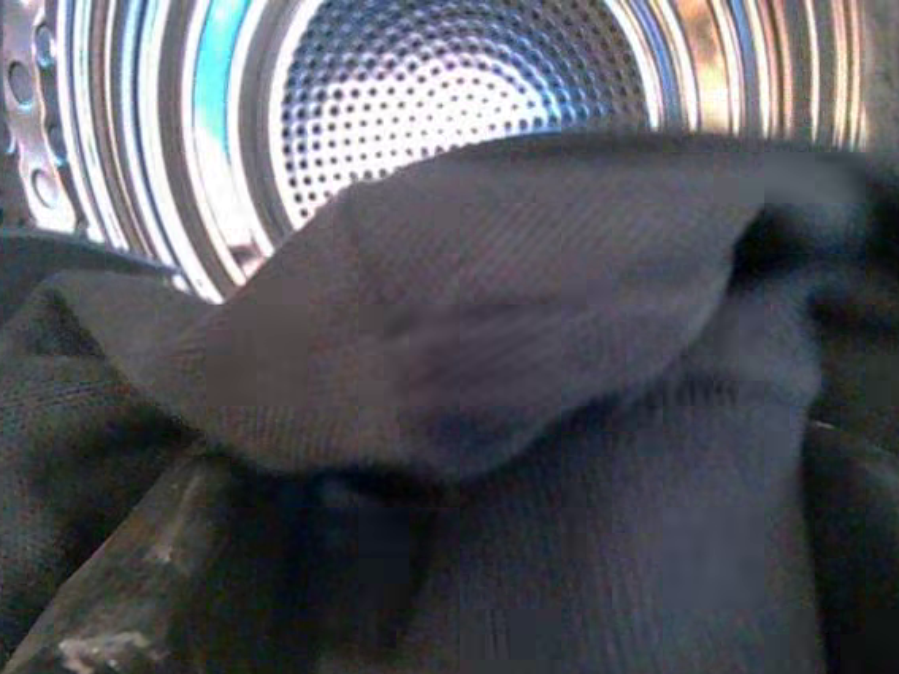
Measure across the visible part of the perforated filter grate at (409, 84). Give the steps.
Physical size ≈ 28.1 cm
Edge pixels: (282, 121), (619, 25)
Size in the image = √((619 − 282)² + (121 − 25)²) = 350 px
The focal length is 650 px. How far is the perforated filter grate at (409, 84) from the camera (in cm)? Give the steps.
Depth = focal length × physical size ÷ size in the image = 650 × 28.1 ÷ 350 = 52.2 cm
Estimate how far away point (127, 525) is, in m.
0.064
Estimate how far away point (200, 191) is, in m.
0.494
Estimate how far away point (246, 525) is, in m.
0.068
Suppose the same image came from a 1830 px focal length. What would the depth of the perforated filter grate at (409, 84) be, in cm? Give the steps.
Depth = focal length × physical size ÷ size in the image = 1830 × 28.1 ÷ 350 = 146.9 cm
